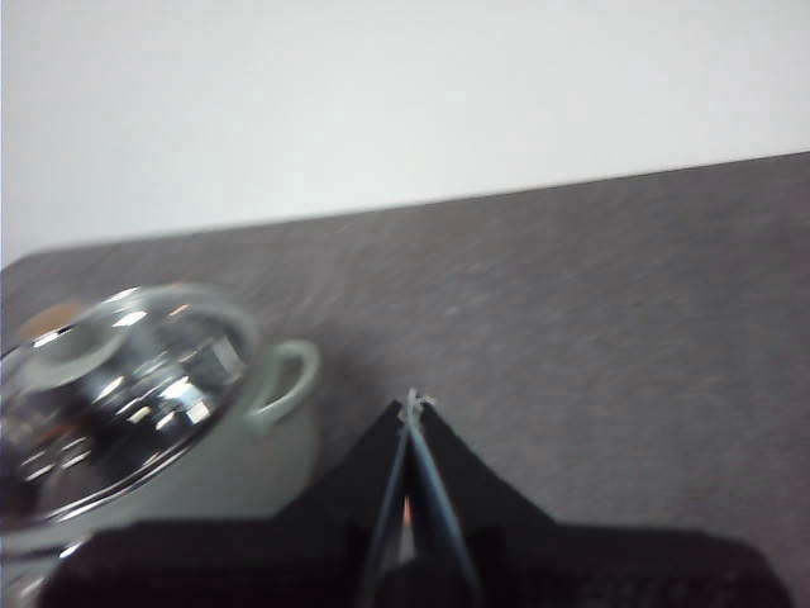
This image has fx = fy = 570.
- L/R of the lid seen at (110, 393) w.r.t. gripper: Left
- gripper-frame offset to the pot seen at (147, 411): Left 225 millimeters / down 187 millimeters / forward 312 millimeters
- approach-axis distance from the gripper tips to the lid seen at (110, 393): 303 millimeters
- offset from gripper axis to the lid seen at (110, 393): Left 247 millimeters / down 165 millimeters
